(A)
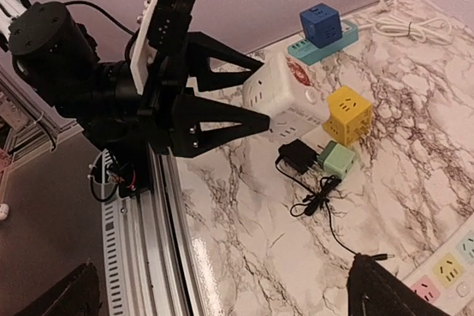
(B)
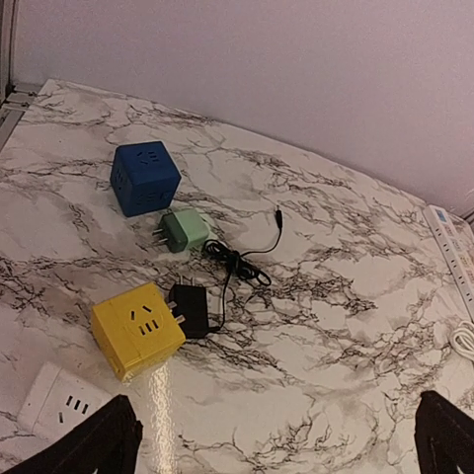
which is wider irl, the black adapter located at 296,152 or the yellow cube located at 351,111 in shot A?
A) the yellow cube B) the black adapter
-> A
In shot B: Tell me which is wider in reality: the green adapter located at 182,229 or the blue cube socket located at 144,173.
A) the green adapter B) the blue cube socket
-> B
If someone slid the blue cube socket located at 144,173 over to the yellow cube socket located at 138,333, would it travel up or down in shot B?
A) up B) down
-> B
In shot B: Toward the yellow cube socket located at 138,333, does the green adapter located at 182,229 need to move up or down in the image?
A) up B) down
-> B
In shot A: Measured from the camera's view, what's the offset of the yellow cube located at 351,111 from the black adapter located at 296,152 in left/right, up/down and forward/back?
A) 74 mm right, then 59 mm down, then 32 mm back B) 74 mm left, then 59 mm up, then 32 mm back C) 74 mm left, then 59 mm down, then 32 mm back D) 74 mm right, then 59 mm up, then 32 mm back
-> D
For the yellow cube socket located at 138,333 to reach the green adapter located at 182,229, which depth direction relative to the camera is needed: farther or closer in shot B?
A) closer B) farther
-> B
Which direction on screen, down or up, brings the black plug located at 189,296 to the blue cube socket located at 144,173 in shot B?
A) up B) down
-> A
